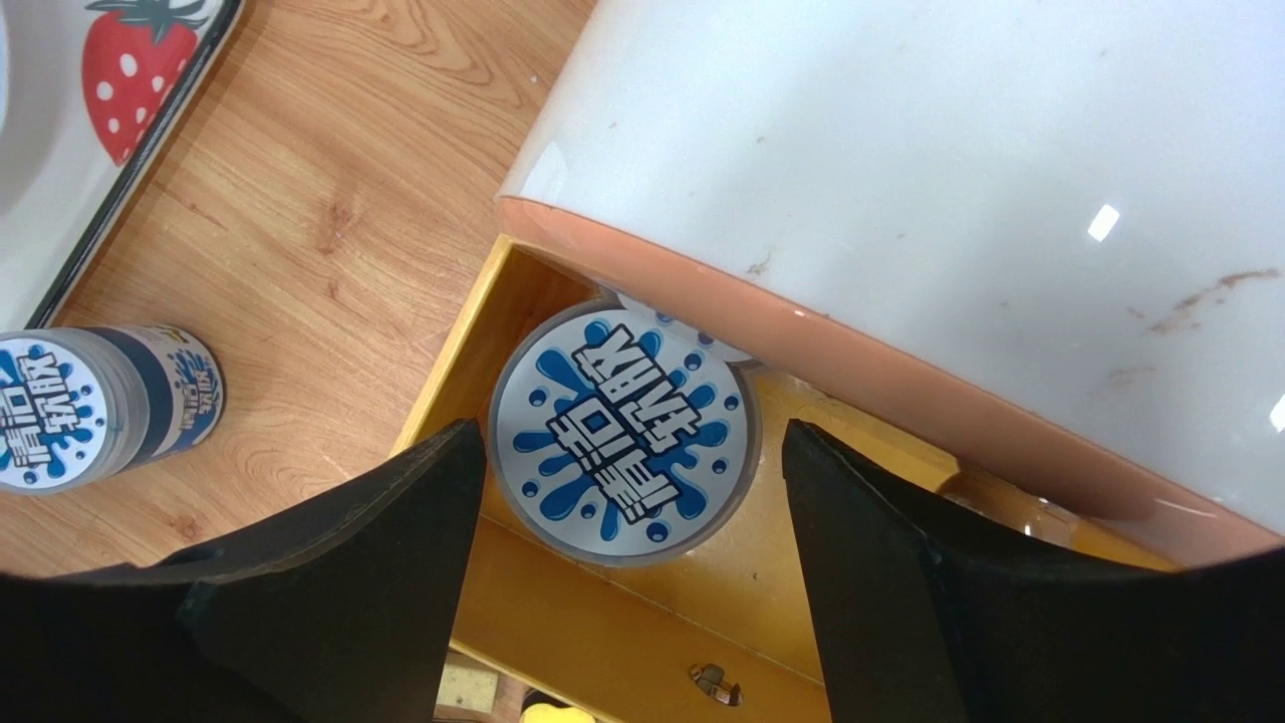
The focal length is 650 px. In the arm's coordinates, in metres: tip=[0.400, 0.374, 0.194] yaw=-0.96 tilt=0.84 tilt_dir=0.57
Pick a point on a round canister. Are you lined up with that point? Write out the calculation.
Round canister: at (622, 408)
Where the gripper would land, going straight down: (631, 433)
Error right in the image ≈ -0.002 m
Error up in the image ≈ 0.006 m
Image right, in the arm's axes = (cos(yaw), sin(yaw)) = (cos(-0.96), sin(-0.96)) = (0.574, -0.819)
Image up, in the arm's axes = (-sin(yaw), cos(yaw)) = (0.819, 0.574)
Move = error right * image right + error up * image up = -0.002 * (0.574, -0.819) + 0.006 * (0.819, 0.574) = (0.004, 0.005) m
Goal = tip + move = (0.400, 0.374) + (0.004, 0.005) = (0.404, 0.379) m
Length of the move = sqrt(0.004^2 + 0.005^2) = 0.006 m
Lined up (within 0.02 m)? 0.006 < 0.02, so yes
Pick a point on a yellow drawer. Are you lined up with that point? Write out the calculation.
Yellow drawer: at (599, 631)
Where the gripper would land, going straight down: (631, 433)
Error right in the image ≈ -0.009 m
Error up in the image ≈ -0.062 m
Image right, in the arm's axes = (cos(yaw), sin(yaw)) = (cos(-0.96), sin(-0.96)) = (0.574, -0.819)
Image up, in the arm's axes = (-sin(yaw), cos(yaw)) = (0.819, 0.574)
Move = error right * image right + error up * image up = -0.009 * (0.574, -0.819) + (-0.062) * (0.819, 0.574) = (-0.056, -0.028) m
Goal = tip + move = (0.400, 0.374) + (-0.056, -0.028) = (0.344, 0.346) m
Length of the move = sqrt((-0.056)^2 + (-0.028)^2) = 0.063 m
Lined up (within 0.02 m)? 0.063 >= 0.02, so no
